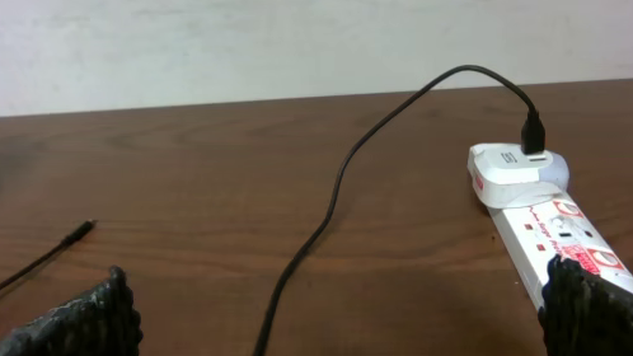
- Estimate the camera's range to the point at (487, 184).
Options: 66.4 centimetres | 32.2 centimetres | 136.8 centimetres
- 32.2 centimetres
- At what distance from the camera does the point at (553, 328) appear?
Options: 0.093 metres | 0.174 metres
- 0.093 metres
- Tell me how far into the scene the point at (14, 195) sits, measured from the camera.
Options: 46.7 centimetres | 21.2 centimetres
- 46.7 centimetres
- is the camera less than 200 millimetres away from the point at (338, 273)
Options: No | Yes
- No
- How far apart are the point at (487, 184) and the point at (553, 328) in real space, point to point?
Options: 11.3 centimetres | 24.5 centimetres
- 24.5 centimetres
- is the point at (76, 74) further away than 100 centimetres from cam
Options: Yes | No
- No
